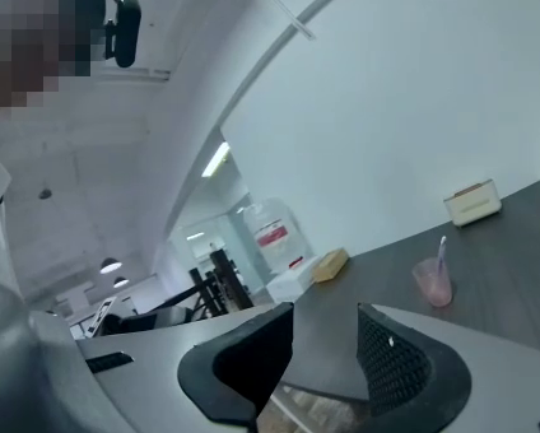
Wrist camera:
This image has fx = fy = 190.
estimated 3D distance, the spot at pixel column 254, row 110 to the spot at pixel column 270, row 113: 0.176 m.
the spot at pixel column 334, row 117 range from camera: 0.891 m.
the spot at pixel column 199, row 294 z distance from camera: 3.326 m.
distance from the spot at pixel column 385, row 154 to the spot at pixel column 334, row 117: 0.337 m.
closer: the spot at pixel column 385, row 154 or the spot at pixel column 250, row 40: The spot at pixel column 385, row 154.
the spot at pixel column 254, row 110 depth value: 1.287 m.
